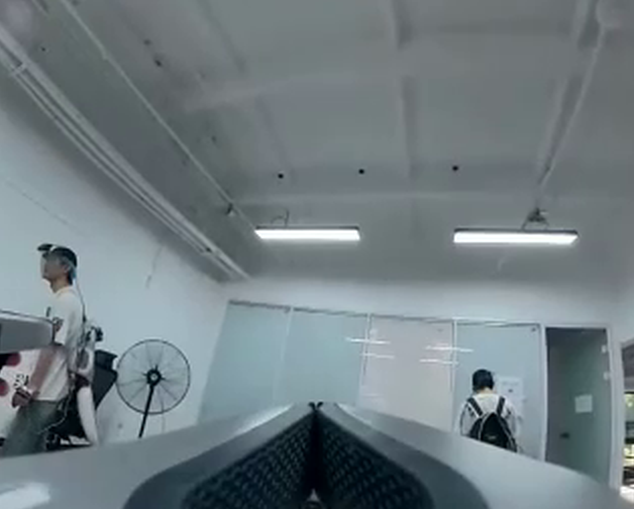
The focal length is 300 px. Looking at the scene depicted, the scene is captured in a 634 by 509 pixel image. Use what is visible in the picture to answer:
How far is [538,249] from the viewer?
3.888 metres

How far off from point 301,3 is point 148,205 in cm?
253.9

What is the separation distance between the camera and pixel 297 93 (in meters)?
2.929

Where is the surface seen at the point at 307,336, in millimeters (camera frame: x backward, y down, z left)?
(-4271, 1171, 132)

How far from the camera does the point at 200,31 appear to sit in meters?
2.413

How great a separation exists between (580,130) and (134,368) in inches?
206.71

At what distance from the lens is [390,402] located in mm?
3567

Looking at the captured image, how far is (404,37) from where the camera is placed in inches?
86.98

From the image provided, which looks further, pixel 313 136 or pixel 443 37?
pixel 313 136

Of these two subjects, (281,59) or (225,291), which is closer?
(281,59)

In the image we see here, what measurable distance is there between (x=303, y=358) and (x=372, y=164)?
107.79 inches

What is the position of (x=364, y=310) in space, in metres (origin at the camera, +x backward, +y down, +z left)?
(-4.243, 0.786, -0.672)

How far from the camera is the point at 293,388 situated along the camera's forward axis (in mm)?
3959

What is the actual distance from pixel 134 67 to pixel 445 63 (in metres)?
3.176

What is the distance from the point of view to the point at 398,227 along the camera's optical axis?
4424mm

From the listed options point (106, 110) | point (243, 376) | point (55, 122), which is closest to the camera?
point (55, 122)

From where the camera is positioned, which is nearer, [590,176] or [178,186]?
[590,176]

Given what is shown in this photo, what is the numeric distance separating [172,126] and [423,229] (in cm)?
371.8

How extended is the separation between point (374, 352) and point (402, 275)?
118.5 centimetres

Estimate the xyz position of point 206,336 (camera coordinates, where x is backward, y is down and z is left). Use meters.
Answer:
(-4.503, 1.264, 1.713)

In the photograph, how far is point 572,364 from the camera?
345.2 centimetres

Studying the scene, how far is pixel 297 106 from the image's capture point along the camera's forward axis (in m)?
3.046

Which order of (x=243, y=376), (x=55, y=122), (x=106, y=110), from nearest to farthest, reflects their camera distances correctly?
(x=55, y=122), (x=106, y=110), (x=243, y=376)
